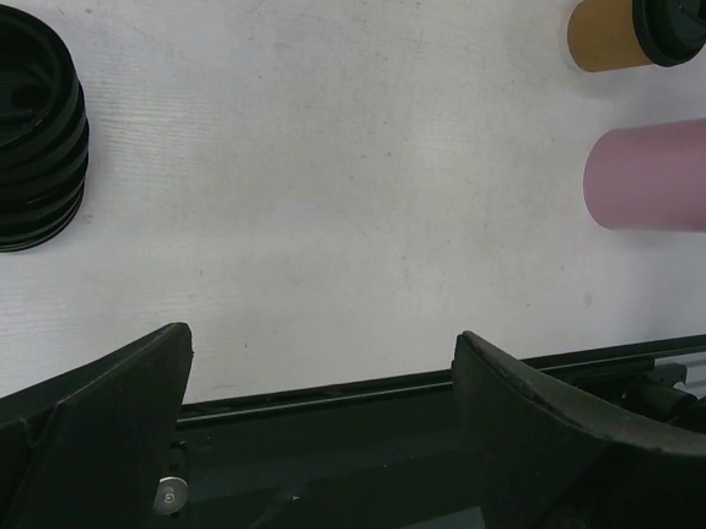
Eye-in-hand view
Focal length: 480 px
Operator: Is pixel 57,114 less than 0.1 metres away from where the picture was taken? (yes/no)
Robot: no
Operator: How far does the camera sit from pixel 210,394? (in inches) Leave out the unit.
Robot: 14.4
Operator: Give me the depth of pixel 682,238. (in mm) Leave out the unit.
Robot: 591
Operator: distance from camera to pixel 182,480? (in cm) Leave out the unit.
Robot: 35.6
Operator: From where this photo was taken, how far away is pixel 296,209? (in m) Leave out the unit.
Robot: 0.377
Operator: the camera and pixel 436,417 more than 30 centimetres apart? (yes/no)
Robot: yes
